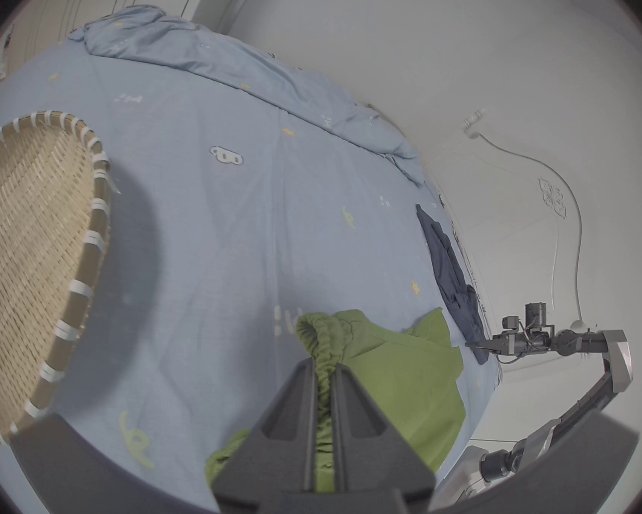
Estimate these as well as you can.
In this image, is the surface at (413, 188) over 40 in away from the camera? Return a boolean. Answer: False
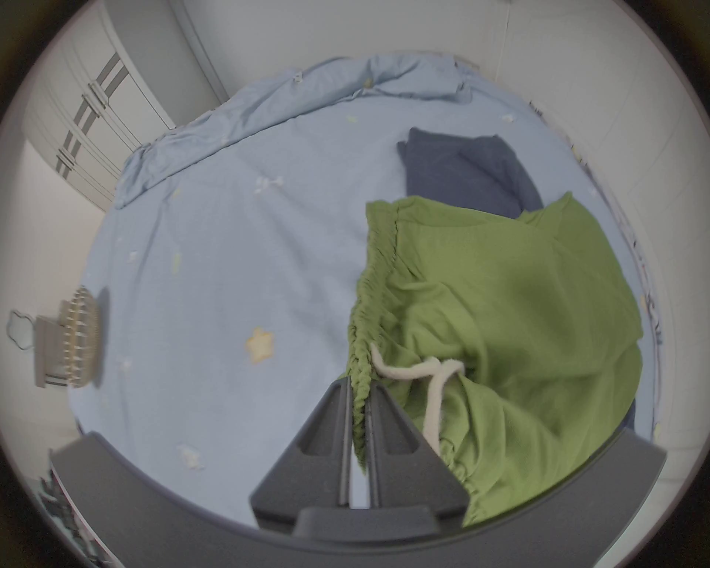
In this image, is the surface at (464, 290) over 3 in away from the camera? Return a boolean. Answer: True
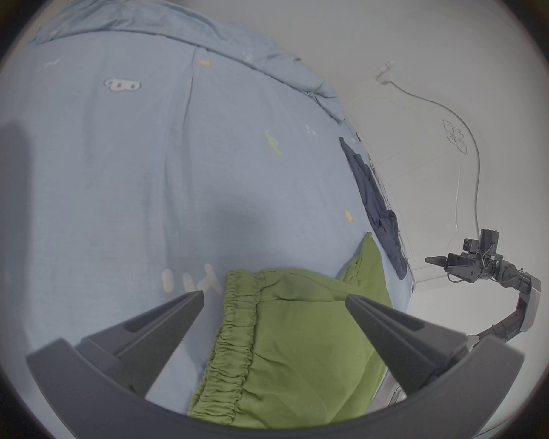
In this image, is the surface at (191, 86) over 3.1 in away from the camera? Return a boolean. Answer: True
